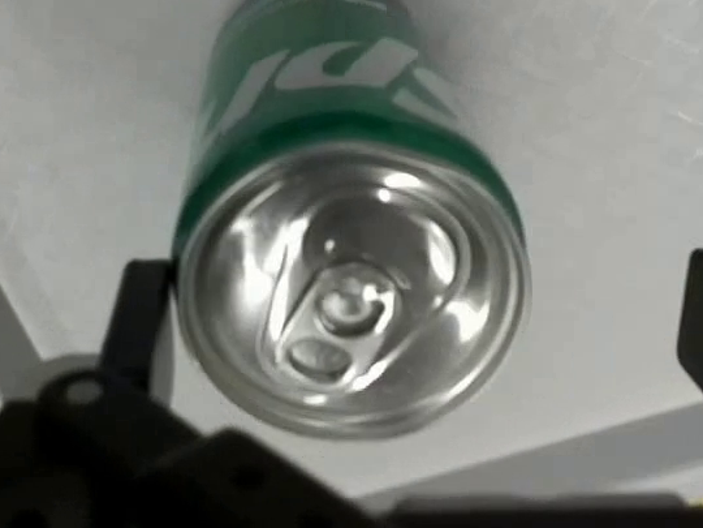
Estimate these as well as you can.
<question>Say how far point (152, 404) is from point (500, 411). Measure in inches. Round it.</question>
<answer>8 inches</answer>
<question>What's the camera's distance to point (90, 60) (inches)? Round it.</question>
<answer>9 inches</answer>
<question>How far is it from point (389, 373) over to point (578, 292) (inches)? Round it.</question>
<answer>5 inches</answer>
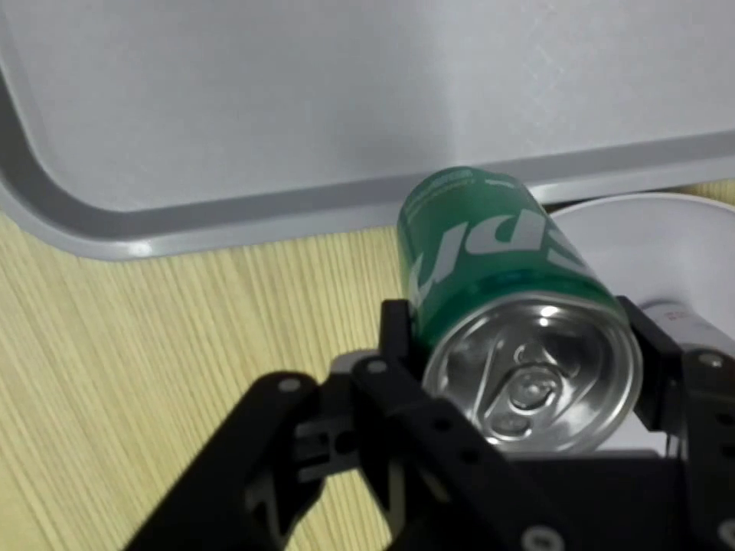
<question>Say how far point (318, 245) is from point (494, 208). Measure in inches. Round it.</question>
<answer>6 inches</answer>
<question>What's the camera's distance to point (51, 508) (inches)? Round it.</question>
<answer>14 inches</answer>
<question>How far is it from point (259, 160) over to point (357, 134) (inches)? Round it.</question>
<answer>2 inches</answer>
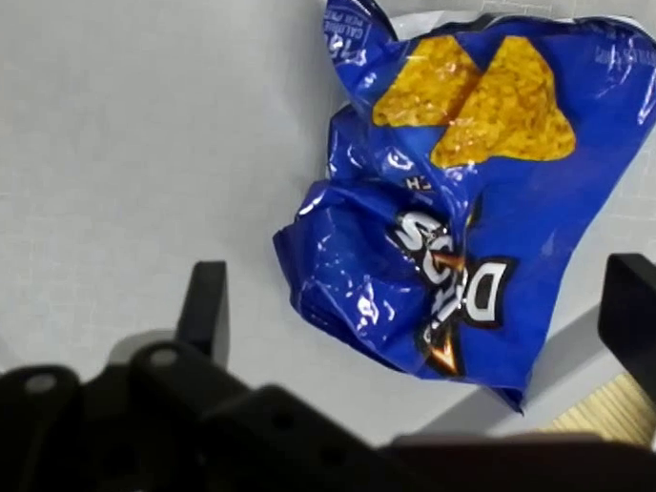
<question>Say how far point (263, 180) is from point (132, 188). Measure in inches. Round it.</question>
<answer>2 inches</answer>
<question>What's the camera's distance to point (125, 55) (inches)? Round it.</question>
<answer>10 inches</answer>
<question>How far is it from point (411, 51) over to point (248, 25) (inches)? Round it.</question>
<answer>3 inches</answer>
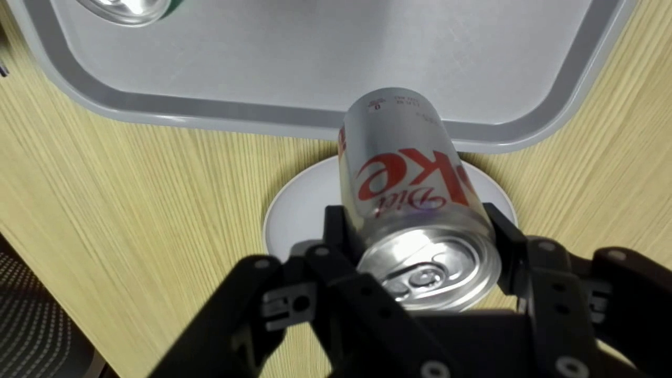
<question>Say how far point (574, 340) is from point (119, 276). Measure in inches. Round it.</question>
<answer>22 inches</answer>
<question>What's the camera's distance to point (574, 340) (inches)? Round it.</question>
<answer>3 inches</answer>
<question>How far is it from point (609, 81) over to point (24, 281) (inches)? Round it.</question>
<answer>43 inches</answer>
